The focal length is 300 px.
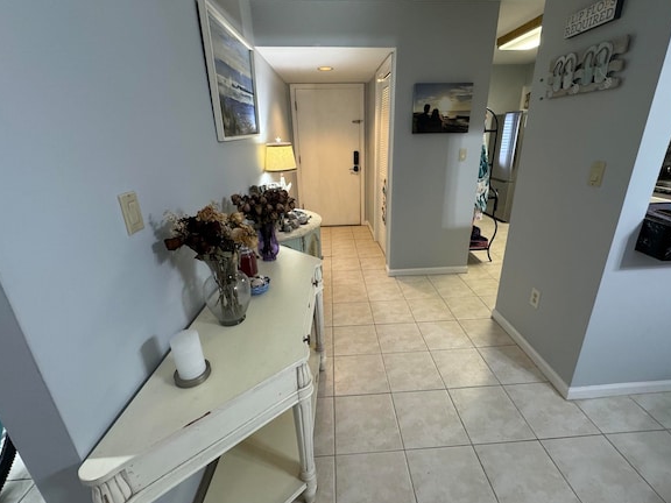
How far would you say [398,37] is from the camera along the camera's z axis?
7.70ft

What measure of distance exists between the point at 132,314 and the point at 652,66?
6.68ft

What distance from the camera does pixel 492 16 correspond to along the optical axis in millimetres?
2295

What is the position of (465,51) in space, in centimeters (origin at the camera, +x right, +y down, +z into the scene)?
(108, -166, 237)

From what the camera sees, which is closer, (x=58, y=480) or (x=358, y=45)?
(x=58, y=480)

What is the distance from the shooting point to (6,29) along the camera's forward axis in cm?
56

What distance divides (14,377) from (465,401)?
1.82 metres

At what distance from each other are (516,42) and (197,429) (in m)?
4.24

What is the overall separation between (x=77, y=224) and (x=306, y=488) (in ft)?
4.01

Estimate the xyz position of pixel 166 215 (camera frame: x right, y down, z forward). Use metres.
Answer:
(-0.57, -0.12, 1.04)

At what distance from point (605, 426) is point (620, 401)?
24 cm

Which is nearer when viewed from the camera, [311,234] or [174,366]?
[174,366]

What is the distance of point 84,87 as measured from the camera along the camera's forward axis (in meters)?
0.73

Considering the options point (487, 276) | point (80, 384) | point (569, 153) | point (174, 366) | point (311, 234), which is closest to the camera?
point (80, 384)

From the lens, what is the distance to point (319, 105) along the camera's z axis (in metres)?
4.02

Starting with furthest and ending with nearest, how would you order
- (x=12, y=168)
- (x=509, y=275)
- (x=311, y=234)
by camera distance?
(x=311, y=234) → (x=509, y=275) → (x=12, y=168)

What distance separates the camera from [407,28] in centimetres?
232

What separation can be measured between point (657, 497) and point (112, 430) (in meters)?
1.99

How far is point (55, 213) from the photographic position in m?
0.65

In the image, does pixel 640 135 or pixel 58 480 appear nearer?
pixel 58 480

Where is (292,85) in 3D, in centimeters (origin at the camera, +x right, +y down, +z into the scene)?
(-56, -222, 394)

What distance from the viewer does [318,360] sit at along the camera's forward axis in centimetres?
187

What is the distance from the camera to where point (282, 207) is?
1.56 m
